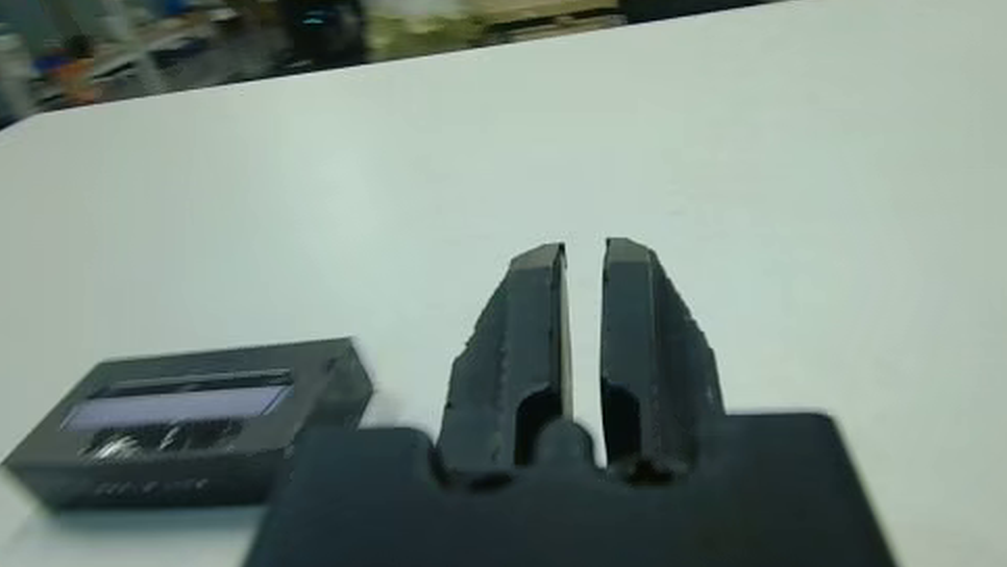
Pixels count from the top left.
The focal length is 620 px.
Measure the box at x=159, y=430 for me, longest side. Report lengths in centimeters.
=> Roughly 11.8 cm at its longest.
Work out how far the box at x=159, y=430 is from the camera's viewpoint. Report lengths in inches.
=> The depth is 8.3 in.
